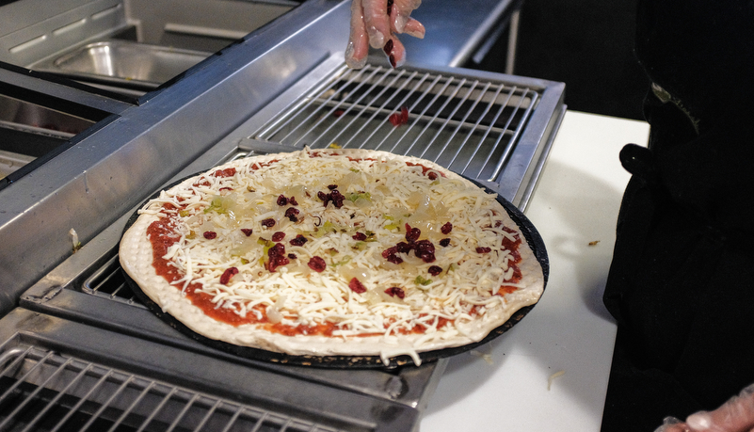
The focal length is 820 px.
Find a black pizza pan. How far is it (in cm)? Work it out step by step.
Pixel: (351, 361)
Endpoints: (163, 320), (547, 279)
Apparent size = sqrt((547 - 163)^2 + (320 - 279)^2) = 386 px
Real size ≈ 33.9 cm
Depth = focal length * real size / apparent size = 820 * 33.9 / 386 = 72.0 cm
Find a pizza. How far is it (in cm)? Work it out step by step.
Pixel: (330, 257)
Endpoints: (120, 246), (541, 268)
Apparent size = sqrt((541 - 120)^2 + (268 - 246)^2) = 422 px
Real size ≈ 42.6 cm
Depth = focal length * real size / apparent size = 820 * 42.6 / 422 = 82.8 cm
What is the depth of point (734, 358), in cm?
75.2
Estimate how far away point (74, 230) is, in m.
0.833
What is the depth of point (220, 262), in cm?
81.7
